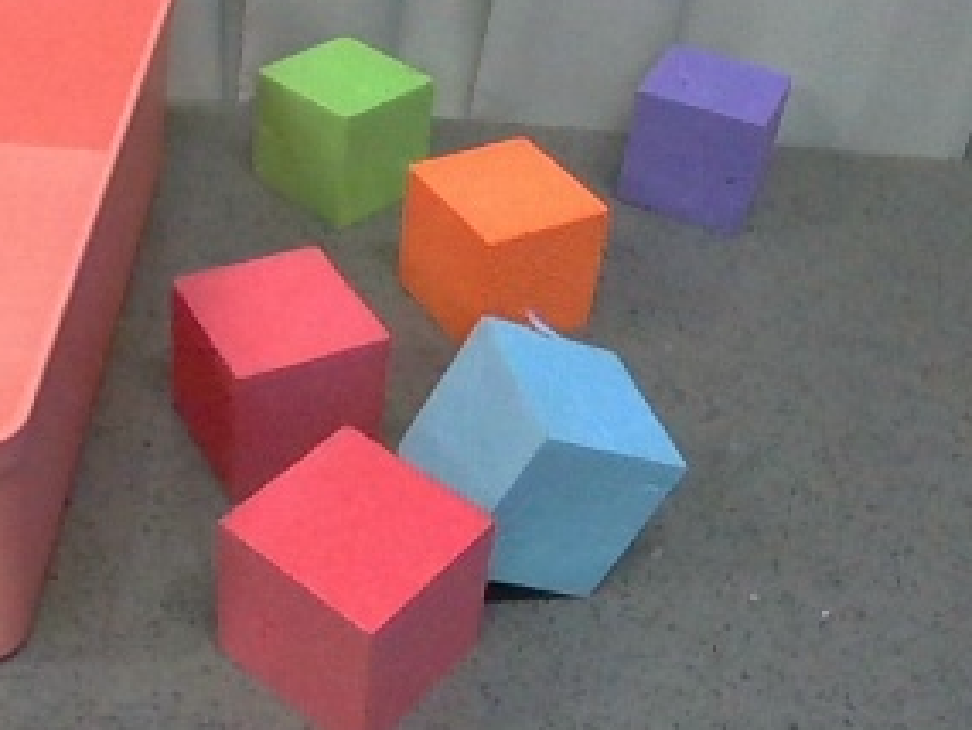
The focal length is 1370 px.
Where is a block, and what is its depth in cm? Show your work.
Position in the image: (352, 564)
Opposite edges: (266, 686), (428, 480)
Size in the image = sqrt((428 - 266)^2 + (686 - 480)^2) = 262 px
Physical size ≈ 8.0 cm
Distance = focal length * physical size / size in the image = 1370 * 8.0 / 262 = 41.8 cm
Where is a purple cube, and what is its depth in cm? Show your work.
Position in the image: (707, 107)
Opposite edges: (677, 217), (722, 60)
Size in the image = sqrt((722 - 677)^2 + (217 - 60)^2) = 163 px
Physical size ≈ 7.8 cm
Distance = focal length * physical size / size in the image = 1370 * 7.8 / 163 = 65.6 cm
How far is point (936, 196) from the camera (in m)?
0.692
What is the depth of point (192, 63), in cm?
72.5
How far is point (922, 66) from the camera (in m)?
0.697
